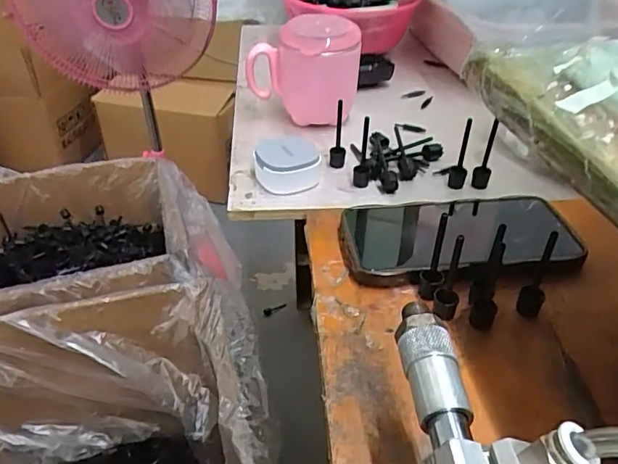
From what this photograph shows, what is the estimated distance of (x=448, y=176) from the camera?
1.525ft

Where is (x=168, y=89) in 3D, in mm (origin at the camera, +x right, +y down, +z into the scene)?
(-431, -437, 1611)

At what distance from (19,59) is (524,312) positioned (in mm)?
1637

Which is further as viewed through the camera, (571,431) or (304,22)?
(304,22)

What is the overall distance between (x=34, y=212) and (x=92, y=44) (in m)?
0.327

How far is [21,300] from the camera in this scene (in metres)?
0.720

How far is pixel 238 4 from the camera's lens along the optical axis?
55.65 inches

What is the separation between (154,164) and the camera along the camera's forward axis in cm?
99.0

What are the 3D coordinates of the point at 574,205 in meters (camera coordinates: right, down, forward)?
(0.219, -0.022, 0.432)

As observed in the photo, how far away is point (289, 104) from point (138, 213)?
595mm

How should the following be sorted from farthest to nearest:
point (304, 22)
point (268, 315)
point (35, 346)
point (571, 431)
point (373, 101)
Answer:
point (268, 315), point (35, 346), point (373, 101), point (304, 22), point (571, 431)

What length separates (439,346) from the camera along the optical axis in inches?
8.88

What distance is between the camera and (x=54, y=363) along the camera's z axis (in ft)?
2.397

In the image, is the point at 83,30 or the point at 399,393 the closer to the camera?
the point at 399,393

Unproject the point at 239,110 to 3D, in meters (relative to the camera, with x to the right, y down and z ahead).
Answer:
(-0.079, -0.137, 0.593)

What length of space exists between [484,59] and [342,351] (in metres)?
0.190

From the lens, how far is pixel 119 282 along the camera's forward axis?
764 mm

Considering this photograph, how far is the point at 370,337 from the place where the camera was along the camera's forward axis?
1.061 ft

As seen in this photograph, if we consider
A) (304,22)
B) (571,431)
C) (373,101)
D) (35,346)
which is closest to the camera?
(571,431)

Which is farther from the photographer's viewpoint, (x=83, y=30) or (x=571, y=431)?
(x=83, y=30)

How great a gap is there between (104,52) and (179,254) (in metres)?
0.434

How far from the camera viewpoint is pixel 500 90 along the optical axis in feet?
0.941

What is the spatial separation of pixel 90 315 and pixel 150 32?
1.677ft
